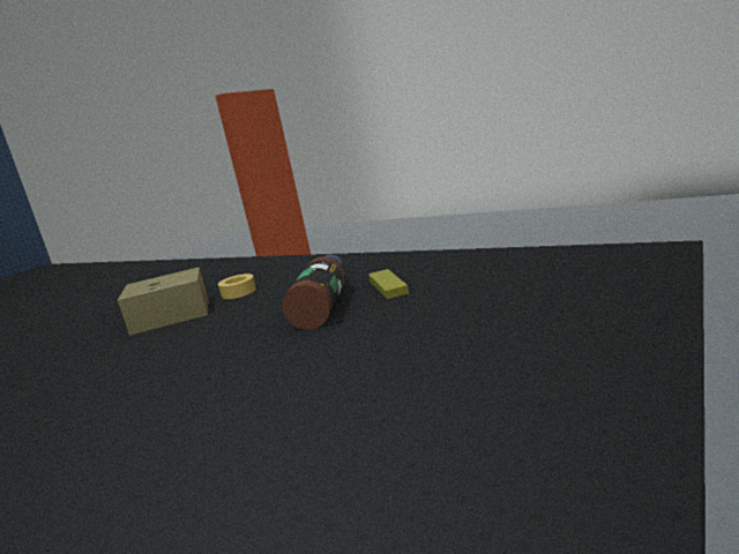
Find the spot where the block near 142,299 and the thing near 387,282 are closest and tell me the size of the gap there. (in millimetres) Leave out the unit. 214
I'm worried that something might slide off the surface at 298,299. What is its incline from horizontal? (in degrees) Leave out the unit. 90
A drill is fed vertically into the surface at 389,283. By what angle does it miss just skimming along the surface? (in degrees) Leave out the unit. 89
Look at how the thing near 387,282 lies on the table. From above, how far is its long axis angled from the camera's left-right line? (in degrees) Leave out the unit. 76
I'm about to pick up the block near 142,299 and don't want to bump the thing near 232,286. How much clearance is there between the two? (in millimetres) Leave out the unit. 19
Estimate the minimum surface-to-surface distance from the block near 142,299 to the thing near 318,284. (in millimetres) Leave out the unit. 136
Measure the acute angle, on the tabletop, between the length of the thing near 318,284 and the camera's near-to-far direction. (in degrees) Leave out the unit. 10
